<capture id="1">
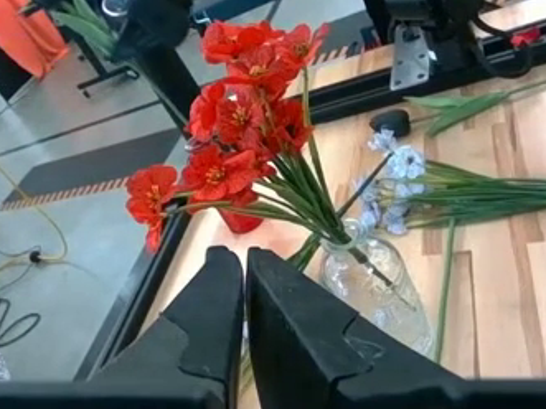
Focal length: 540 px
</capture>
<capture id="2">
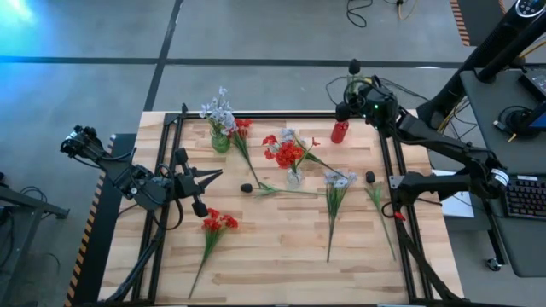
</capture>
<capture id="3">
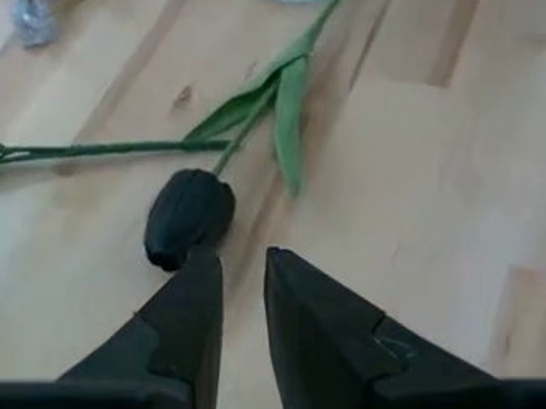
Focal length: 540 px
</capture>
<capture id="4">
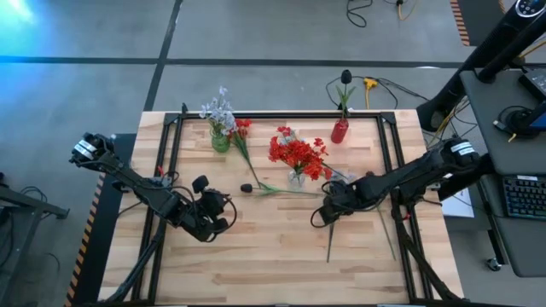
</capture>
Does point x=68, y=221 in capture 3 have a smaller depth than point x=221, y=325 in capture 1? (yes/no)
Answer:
no
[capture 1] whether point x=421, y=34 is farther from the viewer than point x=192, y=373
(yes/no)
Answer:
yes
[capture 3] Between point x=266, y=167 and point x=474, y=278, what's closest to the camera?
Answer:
point x=474, y=278
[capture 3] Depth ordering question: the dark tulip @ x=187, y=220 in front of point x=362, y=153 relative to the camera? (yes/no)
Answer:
yes
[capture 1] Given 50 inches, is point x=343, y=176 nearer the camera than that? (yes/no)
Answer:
yes
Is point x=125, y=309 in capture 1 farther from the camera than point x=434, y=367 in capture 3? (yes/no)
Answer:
yes
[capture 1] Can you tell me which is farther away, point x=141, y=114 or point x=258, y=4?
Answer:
point x=141, y=114
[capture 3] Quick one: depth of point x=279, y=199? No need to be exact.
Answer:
roughly 10 inches
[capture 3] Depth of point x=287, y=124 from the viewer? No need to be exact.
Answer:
roughly 10 inches
